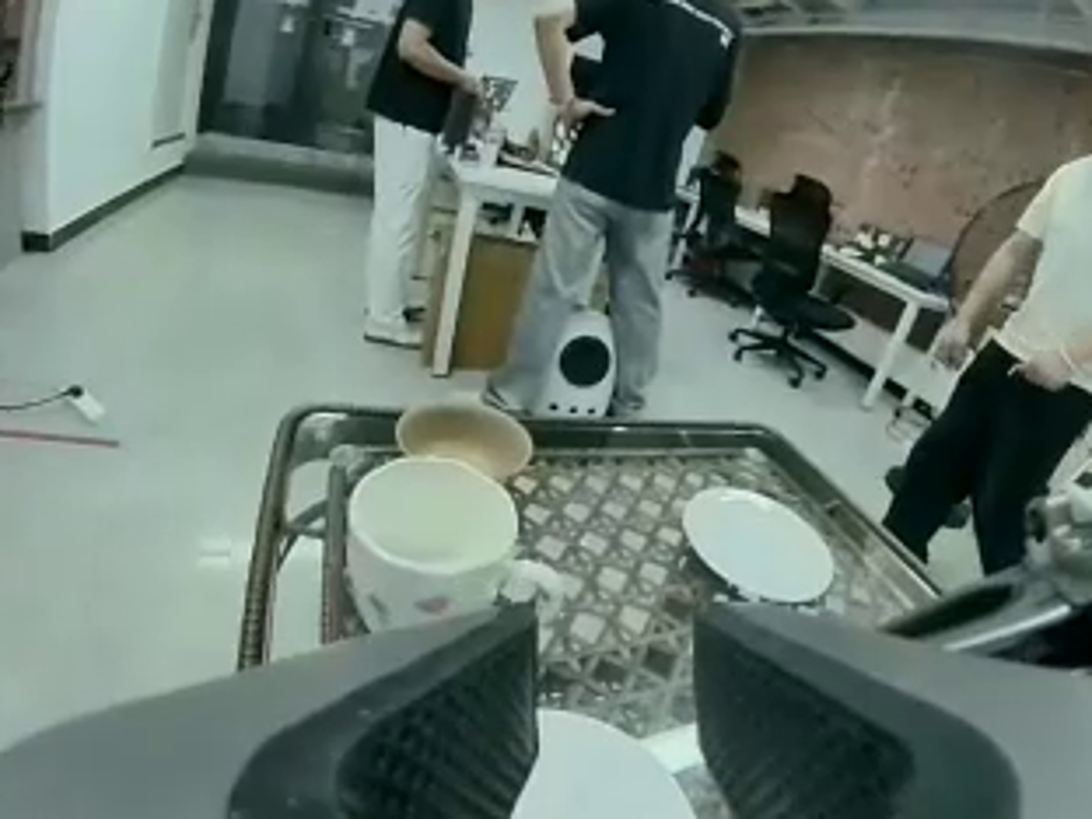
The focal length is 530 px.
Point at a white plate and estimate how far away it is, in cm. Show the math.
Location: (743, 537)
Edge pixels: (688, 512), (832, 584)
Span in the image = √((832 - 688)² + (584 - 512)²) = 161 px
Real span ≈ 15.5 cm
Depth = focal length × real span / span in the image = 530 × 15.5 / 161 = 51.0 cm
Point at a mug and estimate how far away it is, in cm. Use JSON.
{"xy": [432, 533], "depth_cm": 34.3}
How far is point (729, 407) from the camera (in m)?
2.515
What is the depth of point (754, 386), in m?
2.851
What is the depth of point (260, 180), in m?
4.135
